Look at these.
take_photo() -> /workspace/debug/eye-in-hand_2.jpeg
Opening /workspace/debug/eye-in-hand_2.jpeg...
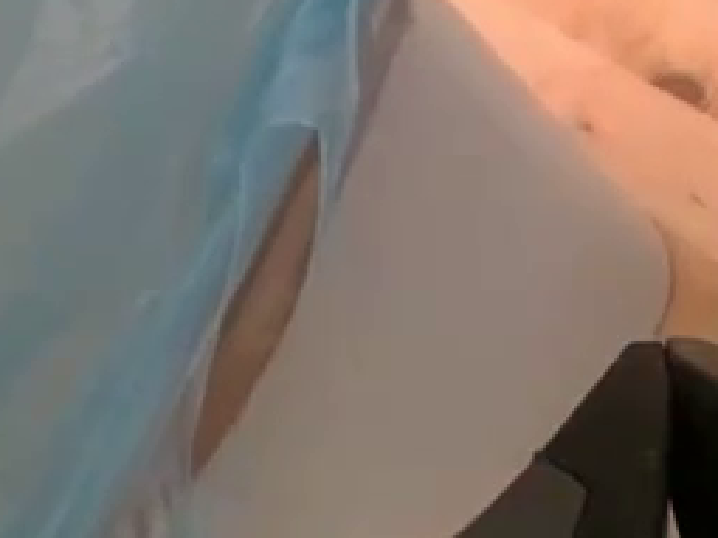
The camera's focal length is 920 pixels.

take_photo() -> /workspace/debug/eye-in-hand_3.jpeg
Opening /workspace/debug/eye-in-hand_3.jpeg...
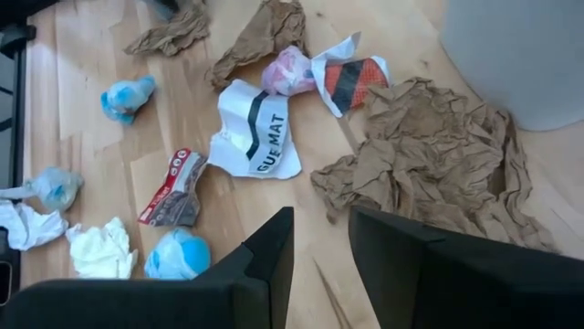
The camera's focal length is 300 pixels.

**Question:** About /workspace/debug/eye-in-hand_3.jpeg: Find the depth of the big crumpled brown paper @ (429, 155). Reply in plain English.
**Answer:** The z-distance from the camera to the big crumpled brown paper @ (429, 155) is 245 mm.

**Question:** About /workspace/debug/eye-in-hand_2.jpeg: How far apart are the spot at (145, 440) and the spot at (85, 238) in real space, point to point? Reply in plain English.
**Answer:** Taking depth into account, the spot at (145, 440) and the spot at (85, 238) are 32 mm apart.

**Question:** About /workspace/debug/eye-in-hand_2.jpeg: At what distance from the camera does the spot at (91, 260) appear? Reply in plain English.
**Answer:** The spot at (91, 260) has a depth from the camera of 147 mm.

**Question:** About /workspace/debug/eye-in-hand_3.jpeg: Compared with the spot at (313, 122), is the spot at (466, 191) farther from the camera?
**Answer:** no

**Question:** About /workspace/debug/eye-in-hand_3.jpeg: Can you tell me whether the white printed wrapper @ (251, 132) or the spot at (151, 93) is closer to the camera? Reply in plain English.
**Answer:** When the white printed wrapper @ (251, 132) and the spot at (151, 93) are compared by distance to the camera, the closer is the white printed wrapper @ (251, 132).

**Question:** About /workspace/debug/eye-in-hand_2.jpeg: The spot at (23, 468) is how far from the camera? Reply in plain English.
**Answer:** The spot at (23, 468) sits 148 mm from the camera.

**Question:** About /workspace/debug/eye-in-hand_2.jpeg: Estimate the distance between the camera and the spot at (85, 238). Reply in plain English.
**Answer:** The spot at (85, 238) lies at roughly 147 mm from the camera.

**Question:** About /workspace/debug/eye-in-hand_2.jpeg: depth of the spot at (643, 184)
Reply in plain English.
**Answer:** The camera depth at the spot at (643, 184) is 334 mm.

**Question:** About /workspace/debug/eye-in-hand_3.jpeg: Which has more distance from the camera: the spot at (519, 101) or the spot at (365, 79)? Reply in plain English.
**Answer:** Of the spot at (365, 79) and the spot at (519, 101), the one farther from the camera is the spot at (365, 79).

